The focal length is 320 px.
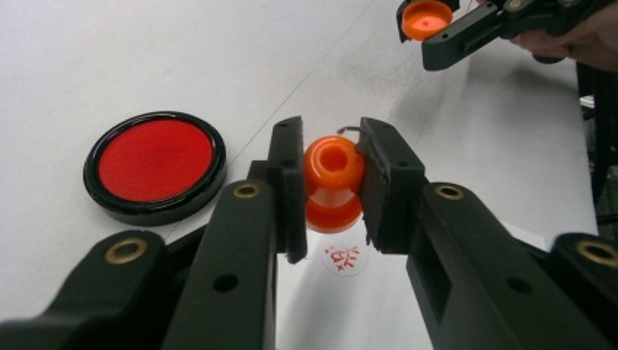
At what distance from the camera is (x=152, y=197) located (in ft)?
0.484

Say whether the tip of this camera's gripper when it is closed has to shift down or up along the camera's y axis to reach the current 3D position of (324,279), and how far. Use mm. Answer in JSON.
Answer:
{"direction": "down", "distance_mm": 52}

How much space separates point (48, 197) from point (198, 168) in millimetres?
75

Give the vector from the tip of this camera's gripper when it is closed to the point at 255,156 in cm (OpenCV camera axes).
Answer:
(-3.6, -0.6, 7.7)

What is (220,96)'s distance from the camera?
21.4cm

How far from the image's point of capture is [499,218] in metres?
0.175

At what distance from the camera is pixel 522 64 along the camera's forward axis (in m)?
0.280

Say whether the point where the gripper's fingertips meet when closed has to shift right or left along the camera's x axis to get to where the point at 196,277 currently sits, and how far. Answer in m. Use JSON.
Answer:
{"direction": "left", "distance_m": 0.022}

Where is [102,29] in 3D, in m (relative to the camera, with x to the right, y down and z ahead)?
(-0.164, -0.116, 0.250)

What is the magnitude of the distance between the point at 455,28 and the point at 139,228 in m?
0.190

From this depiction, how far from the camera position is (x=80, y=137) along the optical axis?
181 mm

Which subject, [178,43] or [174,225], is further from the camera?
[178,43]

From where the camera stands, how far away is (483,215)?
0.062 m

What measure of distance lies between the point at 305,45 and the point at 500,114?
6.34 inches

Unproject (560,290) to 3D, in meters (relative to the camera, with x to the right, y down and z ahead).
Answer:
(0.038, 0.017, 0.047)

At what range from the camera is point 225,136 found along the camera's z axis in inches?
7.58

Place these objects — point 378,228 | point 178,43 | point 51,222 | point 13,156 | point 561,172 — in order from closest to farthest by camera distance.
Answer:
point 378,228 < point 51,222 < point 13,156 < point 561,172 < point 178,43

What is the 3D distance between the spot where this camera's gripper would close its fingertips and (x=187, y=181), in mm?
80

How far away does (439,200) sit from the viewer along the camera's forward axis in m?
0.066

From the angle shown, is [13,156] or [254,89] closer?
[13,156]

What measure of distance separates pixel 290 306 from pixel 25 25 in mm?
291

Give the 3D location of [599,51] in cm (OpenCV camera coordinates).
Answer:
(19.6, -8.3, 21.2)

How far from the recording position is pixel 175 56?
0.778ft

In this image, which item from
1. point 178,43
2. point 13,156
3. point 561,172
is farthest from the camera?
point 178,43

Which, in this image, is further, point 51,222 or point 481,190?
point 481,190

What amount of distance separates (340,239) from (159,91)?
0.156 metres

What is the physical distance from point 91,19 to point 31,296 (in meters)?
0.229
